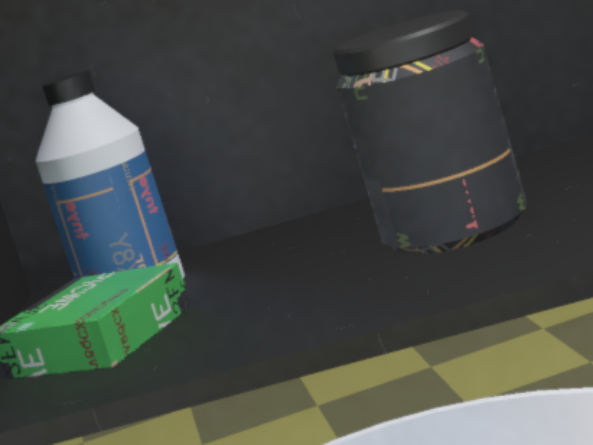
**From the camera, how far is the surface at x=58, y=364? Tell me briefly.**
69.7 cm from the camera.

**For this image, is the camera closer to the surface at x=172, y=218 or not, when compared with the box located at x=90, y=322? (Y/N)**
N

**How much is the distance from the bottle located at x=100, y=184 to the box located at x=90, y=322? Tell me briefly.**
Around 12.6 cm.

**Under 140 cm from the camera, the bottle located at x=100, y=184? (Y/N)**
Y

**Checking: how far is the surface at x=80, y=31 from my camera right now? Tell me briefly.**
The camera is 86.1 cm from the surface at x=80, y=31.

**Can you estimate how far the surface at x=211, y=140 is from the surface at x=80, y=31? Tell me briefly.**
It's about 11.3 cm.

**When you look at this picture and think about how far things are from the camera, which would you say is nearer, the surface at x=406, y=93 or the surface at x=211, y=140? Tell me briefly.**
The surface at x=406, y=93, by the look of it.

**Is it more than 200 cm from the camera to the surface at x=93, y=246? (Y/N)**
N

